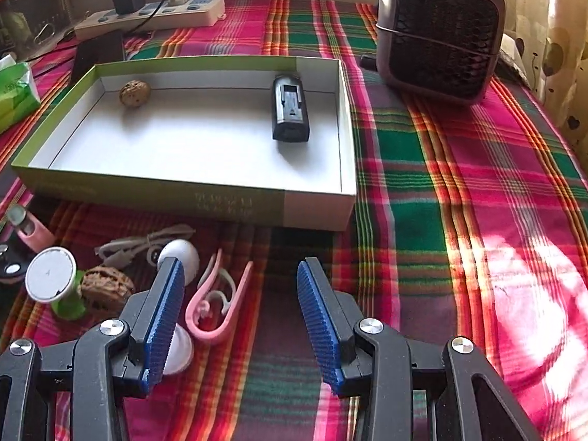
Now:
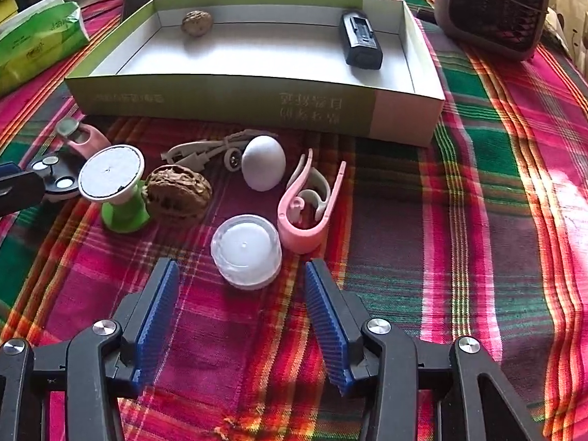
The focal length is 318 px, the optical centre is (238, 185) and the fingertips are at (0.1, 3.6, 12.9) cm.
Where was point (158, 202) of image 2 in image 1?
[89, 303]
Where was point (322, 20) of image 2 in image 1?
[257, 84]
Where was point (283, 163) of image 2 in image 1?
[196, 263]
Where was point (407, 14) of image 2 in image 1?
[341, 75]
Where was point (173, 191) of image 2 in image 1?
[100, 296]
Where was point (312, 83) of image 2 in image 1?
[222, 187]
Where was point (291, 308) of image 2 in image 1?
[202, 390]
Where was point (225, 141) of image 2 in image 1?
[147, 240]
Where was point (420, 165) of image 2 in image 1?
[334, 253]
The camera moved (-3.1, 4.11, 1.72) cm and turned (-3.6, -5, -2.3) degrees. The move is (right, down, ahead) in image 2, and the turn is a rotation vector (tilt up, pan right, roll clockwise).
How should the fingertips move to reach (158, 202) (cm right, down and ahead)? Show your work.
Match in image 1: (89, 303)
Lens distortion: too large to triangulate
Depth by eye ≈ 13.5 cm
Right of the camera = (x − centre x) × depth ÷ focal length = (158 − 238) × 13.5 ÷ 318 = -3.4 cm
Down from the camera = (y − centre y) × depth ÷ focal length = (202 − 185) × 13.5 ÷ 318 = 0.7 cm
Offset = (right, down, depth) − fingertips = (-3.4, 0.7, 13.5) − (0.1, 3.6, 12.9) = (-3.5, -2.9, 0.6) cm
If I closed now, would that point be between the fingertips? no
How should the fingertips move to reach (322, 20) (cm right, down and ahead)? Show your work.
Match in image 1: (257, 84)
Lens distortion: too large to triangulate
Depth by eye ≈ 25.1 cm
Right of the camera ≈ 7.6 cm
Down from the camera ≈ -14.8 cm
Offset = (right, down, depth) − fingertips = (7.6, -14.8, 25.1) − (0.1, 3.6, 12.9) = (7.5, -18.4, 12.2) cm
If I closed now, would that point be between the fingertips? no
